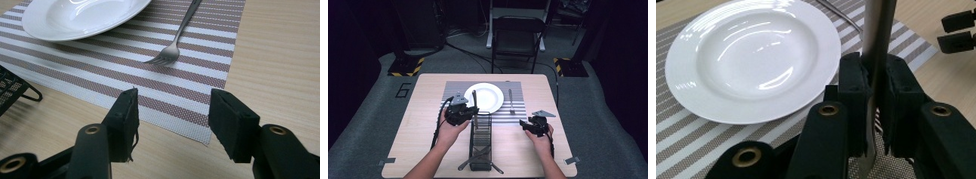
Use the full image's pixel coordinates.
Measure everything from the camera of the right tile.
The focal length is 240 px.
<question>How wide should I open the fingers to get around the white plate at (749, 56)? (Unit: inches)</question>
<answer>8.1 inches or so.</answer>
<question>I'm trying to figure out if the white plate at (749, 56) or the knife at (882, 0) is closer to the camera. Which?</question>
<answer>The knife sits closer.</answer>
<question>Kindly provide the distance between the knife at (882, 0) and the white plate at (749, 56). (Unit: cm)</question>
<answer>Straight line: 29.9 centimetres.</answer>
